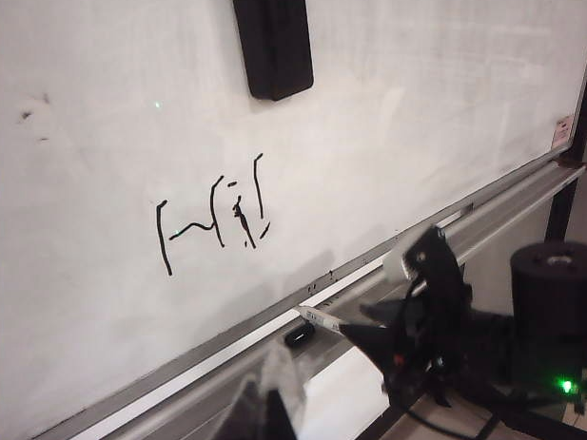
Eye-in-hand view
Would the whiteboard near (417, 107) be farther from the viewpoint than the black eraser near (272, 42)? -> Yes.
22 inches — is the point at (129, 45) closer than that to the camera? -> Yes.
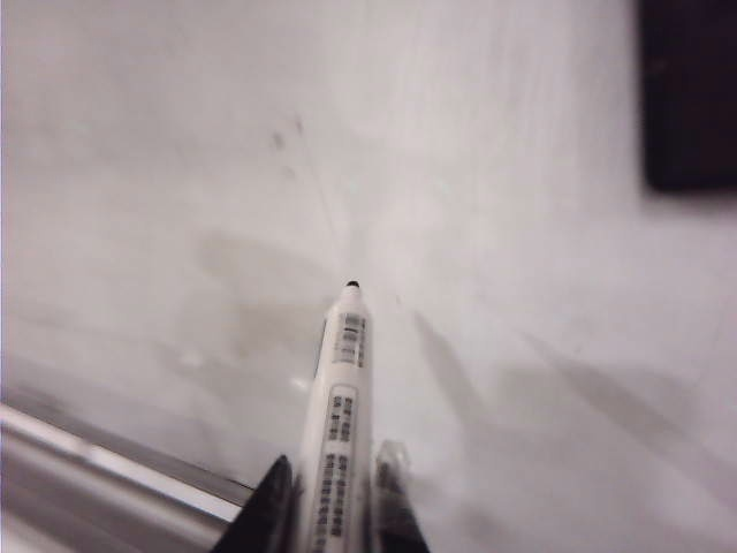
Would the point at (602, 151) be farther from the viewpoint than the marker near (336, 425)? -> Yes.
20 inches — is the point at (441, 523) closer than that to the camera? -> Yes.
